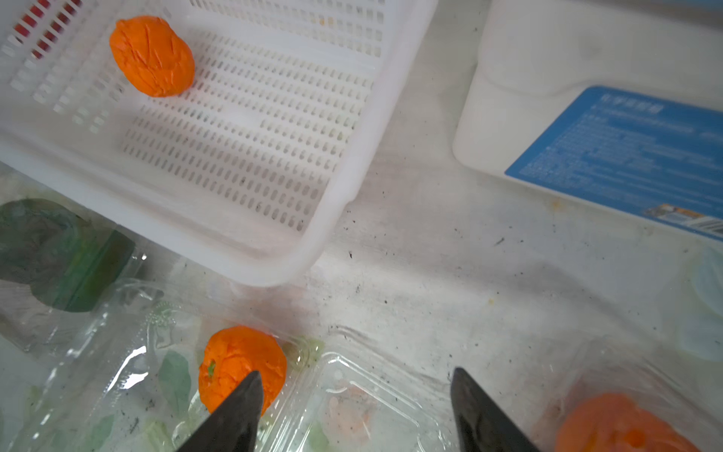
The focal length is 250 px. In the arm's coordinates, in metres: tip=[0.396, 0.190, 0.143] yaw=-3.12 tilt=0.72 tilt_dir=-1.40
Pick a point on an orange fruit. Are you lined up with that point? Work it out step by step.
Orange fruit: at (608, 424)
Going straight down, the gripper lands at: (375, 336)
Offset right in the image ≈ 0.142 m
Offset up in the image ≈ -0.038 m
Image right, in the arm's axes = (cos(yaw), sin(yaw)) = (cos(-3.12), sin(-3.12)) = (-1.000, -0.022)
Image up, in the arm's axes = (-sin(yaw), cos(yaw)) = (0.022, -1.000)
Move = offset right · image right + offset up · image up = 0.142 · (-1.000, -0.022) + (-0.038) · (0.022, -1.000) = (-0.143, 0.035) m
Target = tip + move = (0.396, 0.190) + (-0.143, 0.035) = (0.253, 0.225) m
Length of the move = √((-0.143)² + 0.035²) = 0.147 m
Lined up (within 0.02 m)? 0.147 ≥ 0.02, so no
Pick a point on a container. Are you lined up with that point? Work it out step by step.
Container: at (350, 402)
Going straight down, the gripper lands at: (375, 336)
Offset right in the image ≈ -0.021 m
Offset up in the image ≈ -0.050 m
Image right, in the arm's axes = (cos(yaw), sin(yaw)) = (cos(-3.12), sin(-3.12)) = (-1.000, -0.022)
Image up, in the arm's axes = (-sin(yaw), cos(yaw)) = (0.022, -1.000)
Move = offset right · image right + offset up · image up = -0.021 · (-1.000, -0.022) + (-0.050) · (0.022, -1.000) = (0.020, 0.050) m
Target = tip + move = (0.396, 0.190) + (0.020, 0.050) = (0.416, 0.240) m
Length of the move = √(0.020² + 0.050²) = 0.054 m
Lined up (within 0.02 m)? 0.054 ≥ 0.02, so no
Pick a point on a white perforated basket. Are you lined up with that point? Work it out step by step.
White perforated basket: at (229, 168)
Going straight down, the gripper lands at: (375, 336)
Offset right in the image ≈ -0.156 m
Offset up in the image ≈ 0.157 m
Image right, in the arm's axes = (cos(yaw), sin(yaw)) = (cos(-3.12), sin(-3.12)) = (-1.000, -0.022)
Image up, in the arm's axes = (-sin(yaw), cos(yaw)) = (0.022, -1.000)
Move = offset right · image right + offset up · image up = -0.156 · (-1.000, -0.022) + 0.157 · (0.022, -1.000) = (0.159, -0.154) m
Target = tip + move = (0.396, 0.190) + (0.159, -0.154) = (0.555, 0.036) m
Length of the move = √(0.159² + (-0.154)²) = 0.221 m
Lined up (within 0.02 m)? 0.221 ≥ 0.02, so no
